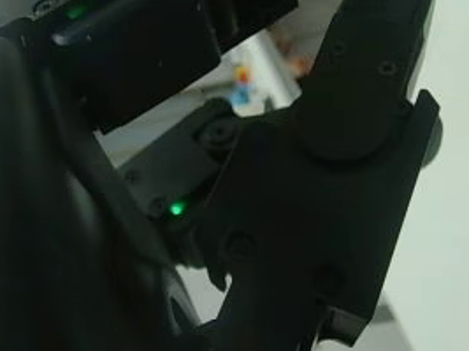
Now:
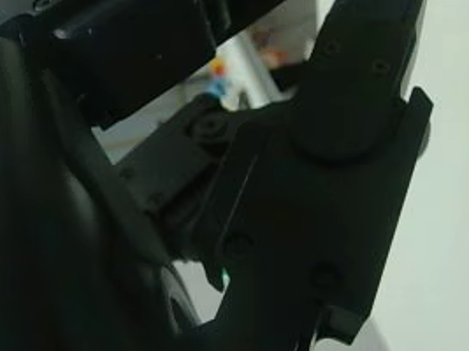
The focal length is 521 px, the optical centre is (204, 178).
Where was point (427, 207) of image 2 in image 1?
[460, 210]
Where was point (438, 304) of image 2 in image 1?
[468, 307]
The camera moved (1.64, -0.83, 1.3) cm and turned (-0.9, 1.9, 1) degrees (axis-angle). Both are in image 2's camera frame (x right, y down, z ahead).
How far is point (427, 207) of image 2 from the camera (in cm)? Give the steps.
Match in image 1: (460, 210)
Lens distortion: small
With the camera's turn undone = (460, 210) rotated by (0.9, -1.9, -1) degrees = (439, 197)
Disparity in x = 439 - 427 = 12 px
Pixels from centre = 439 - 204 = 235 px
Depth = (focal length · move right - pixels from centre · move ahead) / disparity = (521 · 1.64 - 235 · 1.3) / 12 = (854.44 - 305.5) / 12 = 548.94 / 12 = 45.7 cm
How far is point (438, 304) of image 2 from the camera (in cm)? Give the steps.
Match in image 1: (468, 307)
Lens distortion: small
With the camera's turn undone = (468, 307) rotated by (0.9, -1.9, -1) degrees = (448, 292)
Disparity in y = 292 - 304 = -12 px
Pixels from centre = 292 - 178 = 114 px
Depth = (focal length · move down - pixels from centre · move ahead) / disparity = (521 · (-0.83) - 114 · 1.3) / (-12) = (-432.43 - 148.2) / (-12) = -580.63 / (-12) = 48.4 cm
